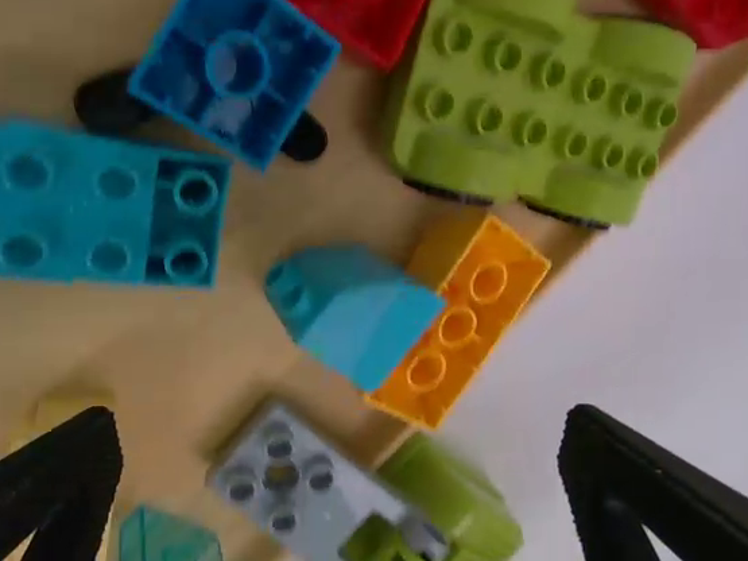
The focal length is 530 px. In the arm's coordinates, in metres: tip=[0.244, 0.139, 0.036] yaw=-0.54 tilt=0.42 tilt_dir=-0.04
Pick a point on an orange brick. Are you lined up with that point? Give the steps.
Orange brick: at (480, 305)
Where the gripper would land: (279, 331)
Gap right in the picture ≈ 0.065 m
Gap up in the picture ≈ -0.004 m
Picture right, in the arm's axes = (cos(yaw), sin(yaw)) = (cos(-0.54), sin(-0.54)) = (0.858, -0.514)
Picture up, in the arm's axes = (-sin(yaw), cos(yaw)) = (0.514, 0.858)
Move = gap right · picture right + gap up · picture up = 0.065 · (0.858, -0.514) + (-0.004) · (0.514, 0.858) = (0.054, -0.037) m
Target = tip + move = (0.244, 0.139) + (0.054, -0.037) = (0.298, 0.102) m
Distance to move = √(0.054² + (-0.037)²) = 0.065 m
Lined up (within 0.02 m)? 0.065 ≥ 0.02, so no
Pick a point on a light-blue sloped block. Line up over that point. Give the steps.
Light-blue sloped block: at (359, 310)
Where the gripper would land: (279, 331)
Gap right in the picture ≈ 0.020 m
Gap up in the picture ≈ 0.006 m
Picture right, in the arm's axes = (cos(yaw), sin(yaw)) = (cos(-0.54), sin(-0.54)) = (0.858, -0.514)
Picture up, in the arm's axes = (-sin(yaw), cos(yaw)) = (0.514, 0.858)
Move = gap right · picture right + gap up · picture up = 0.020 · (0.858, -0.514) + 0.006 · (0.514, 0.858) = (0.020, -0.005) m
Target = tip + move = (0.244, 0.139) + (0.020, -0.005) = (0.264, 0.134) m
Distance to move = √(0.020² + (-0.005)²) = 0.021 m
Lined up before moving (within 0.02 m)? 0.021 ≥ 0.02, so no
